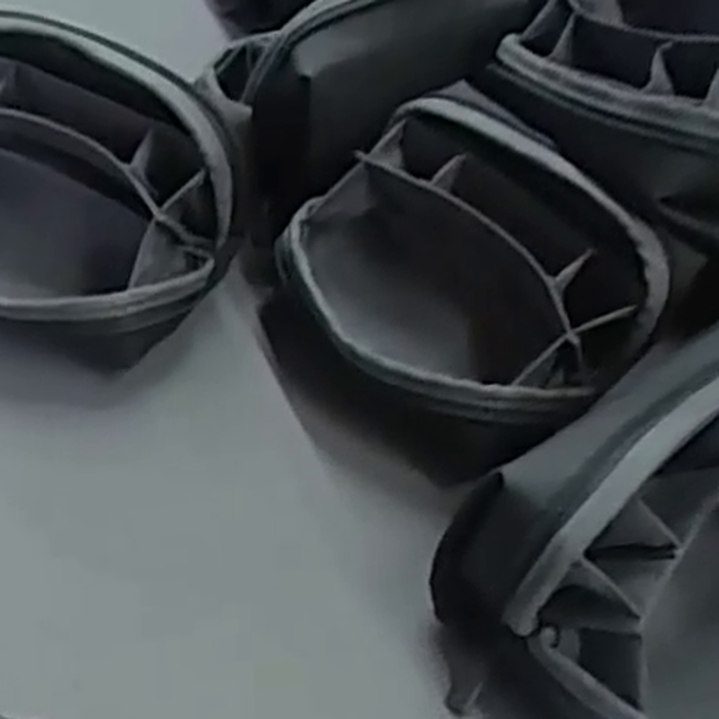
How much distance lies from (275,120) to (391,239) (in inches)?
3.35

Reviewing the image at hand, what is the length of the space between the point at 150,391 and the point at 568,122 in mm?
235

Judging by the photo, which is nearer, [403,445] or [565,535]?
[565,535]

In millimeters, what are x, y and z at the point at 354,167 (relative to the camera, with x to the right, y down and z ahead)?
(-3, -94, 557)

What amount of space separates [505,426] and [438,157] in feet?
0.47

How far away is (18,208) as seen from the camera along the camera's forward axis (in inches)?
22.82

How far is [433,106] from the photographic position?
56.5cm

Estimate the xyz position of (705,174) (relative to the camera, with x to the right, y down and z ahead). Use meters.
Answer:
(0.147, -0.078, 0.494)

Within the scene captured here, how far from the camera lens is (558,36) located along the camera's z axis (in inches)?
23.37

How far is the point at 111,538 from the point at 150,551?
0.02 m

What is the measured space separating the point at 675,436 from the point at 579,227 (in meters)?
0.15

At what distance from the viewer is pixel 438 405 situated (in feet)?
1.66

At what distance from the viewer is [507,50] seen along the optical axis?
598mm

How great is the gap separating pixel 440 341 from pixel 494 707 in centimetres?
21.3

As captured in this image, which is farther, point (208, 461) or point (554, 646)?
point (208, 461)

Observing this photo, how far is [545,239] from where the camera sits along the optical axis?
542 mm

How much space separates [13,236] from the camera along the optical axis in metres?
0.58

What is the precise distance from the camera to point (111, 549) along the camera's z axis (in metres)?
0.47

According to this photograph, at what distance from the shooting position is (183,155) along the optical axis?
0.53m

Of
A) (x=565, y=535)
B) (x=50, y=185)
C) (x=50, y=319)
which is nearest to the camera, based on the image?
(x=565, y=535)

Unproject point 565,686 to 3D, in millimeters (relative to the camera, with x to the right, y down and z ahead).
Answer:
(78, 124, 416)

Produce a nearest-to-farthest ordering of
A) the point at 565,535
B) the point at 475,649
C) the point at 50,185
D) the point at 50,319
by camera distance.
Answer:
the point at 565,535, the point at 475,649, the point at 50,319, the point at 50,185

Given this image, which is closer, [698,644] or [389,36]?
[698,644]
